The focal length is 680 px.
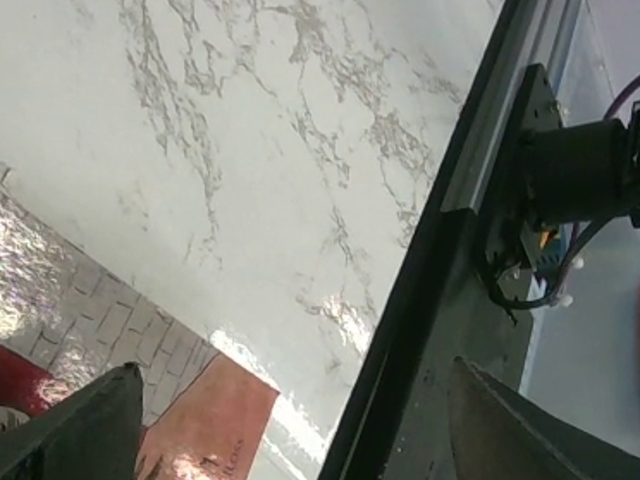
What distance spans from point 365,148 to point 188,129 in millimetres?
110

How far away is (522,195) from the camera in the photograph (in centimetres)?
43.9

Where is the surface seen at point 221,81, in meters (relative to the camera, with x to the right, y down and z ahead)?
(-0.034, -0.054, 0.237)

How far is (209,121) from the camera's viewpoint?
0.229m

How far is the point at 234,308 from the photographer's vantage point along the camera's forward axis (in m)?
0.229

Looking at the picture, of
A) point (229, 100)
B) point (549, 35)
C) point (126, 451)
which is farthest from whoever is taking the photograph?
point (549, 35)

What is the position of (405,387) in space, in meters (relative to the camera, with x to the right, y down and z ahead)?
(0.041, 0.071, 0.320)

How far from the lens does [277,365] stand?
0.802 feet

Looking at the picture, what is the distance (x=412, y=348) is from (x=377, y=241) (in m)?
0.060

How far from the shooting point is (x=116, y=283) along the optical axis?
181 mm

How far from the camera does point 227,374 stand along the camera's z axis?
211 mm

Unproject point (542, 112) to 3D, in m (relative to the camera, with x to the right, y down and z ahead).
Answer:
(0.161, -0.091, 0.500)

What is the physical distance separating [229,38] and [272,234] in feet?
0.232

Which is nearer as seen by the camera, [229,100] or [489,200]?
[229,100]

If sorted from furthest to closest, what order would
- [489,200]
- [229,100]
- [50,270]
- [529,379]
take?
1. [529,379]
2. [489,200]
3. [229,100]
4. [50,270]

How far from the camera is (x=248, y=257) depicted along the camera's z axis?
23.8 cm

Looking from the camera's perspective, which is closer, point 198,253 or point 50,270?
point 50,270

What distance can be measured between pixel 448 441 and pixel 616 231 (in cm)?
44.7

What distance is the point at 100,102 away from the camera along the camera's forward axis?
19.4cm

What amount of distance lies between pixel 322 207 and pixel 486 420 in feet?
0.556

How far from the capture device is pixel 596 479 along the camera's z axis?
82 mm

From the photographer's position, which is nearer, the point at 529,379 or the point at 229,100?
the point at 229,100

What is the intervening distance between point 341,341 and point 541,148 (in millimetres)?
228
